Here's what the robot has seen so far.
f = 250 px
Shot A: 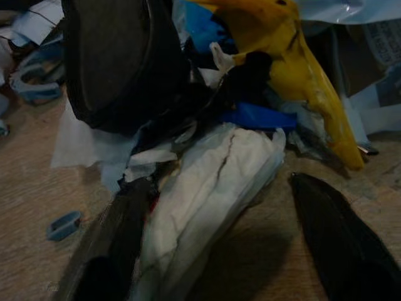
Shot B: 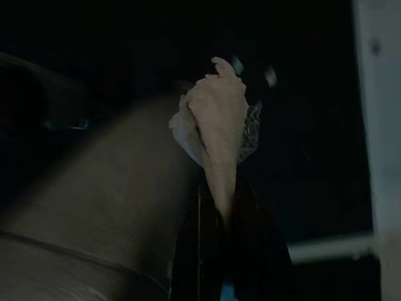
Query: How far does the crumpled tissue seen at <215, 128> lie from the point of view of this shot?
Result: 3.5 inches
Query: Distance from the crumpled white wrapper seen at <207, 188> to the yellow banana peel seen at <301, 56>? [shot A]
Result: 2.7 inches
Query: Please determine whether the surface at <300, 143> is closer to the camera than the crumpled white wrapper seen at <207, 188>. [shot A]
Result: Nope
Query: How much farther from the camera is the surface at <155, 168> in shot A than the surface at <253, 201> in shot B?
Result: 1.8 inches
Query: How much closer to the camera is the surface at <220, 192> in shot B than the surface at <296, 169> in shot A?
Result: 1.3 inches
